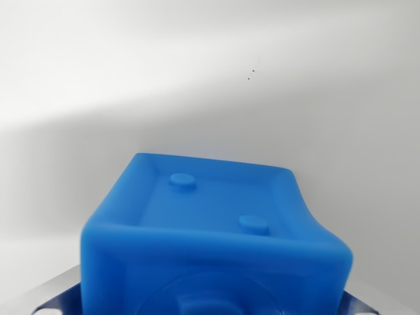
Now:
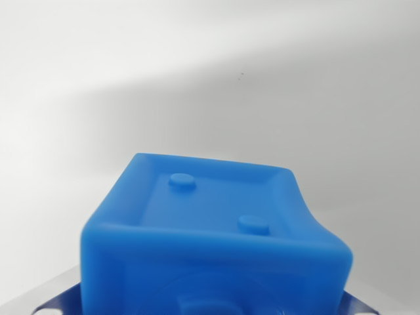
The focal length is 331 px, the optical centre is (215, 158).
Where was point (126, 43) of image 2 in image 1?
[84, 32]
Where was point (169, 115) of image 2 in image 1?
[149, 135]
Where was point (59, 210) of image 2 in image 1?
[1, 262]
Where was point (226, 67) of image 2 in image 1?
[230, 66]
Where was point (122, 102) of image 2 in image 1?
[81, 117]
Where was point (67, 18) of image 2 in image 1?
out of view
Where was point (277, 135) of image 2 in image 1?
[302, 162]
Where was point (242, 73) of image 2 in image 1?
[252, 76]
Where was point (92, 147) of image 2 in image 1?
[42, 179]
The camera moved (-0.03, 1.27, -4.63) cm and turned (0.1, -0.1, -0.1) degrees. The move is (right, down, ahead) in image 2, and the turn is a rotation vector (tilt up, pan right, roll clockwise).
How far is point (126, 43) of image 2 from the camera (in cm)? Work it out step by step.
Same point in image 1: (84, 32)
Lens distortion: small
Corrected for the turn = (84, 32) rotated by (-0.1, 0.1, 0.1) degrees = (85, 33)
Disparity in x = 85 − 126 = -41 px
Pixels from centre = 85 − 215 = -130 px
Depth = (focal length × move right − pixels from centre × move ahead) ÷ disparity = (331 × (-0.03) − (-130) × (-4.63)) ÷ (-41) = (-9.93 − 601.9) ÷ (-41) = -611.83 ÷ (-41) = 14.9 cm
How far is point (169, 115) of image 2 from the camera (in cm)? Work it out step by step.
Same point in image 1: (149, 135)
Lens distortion: small
Corrected for the turn = (149, 135) rotated by (-0.1, 0.1, 0.1) degrees = (150, 135)
Disparity in y = 135 − 115 = 20 px
Pixels from centre = 135 − 158 = -23 px
Depth = (focal length × move down − pixels from centre × move ahead) ÷ disparity = (331 × 1.27 − (-23) × (-4.63)) ÷ 20 = (420.37 − 106.49) ÷ 20 = 313.88 ÷ 20 = 15.7 cm
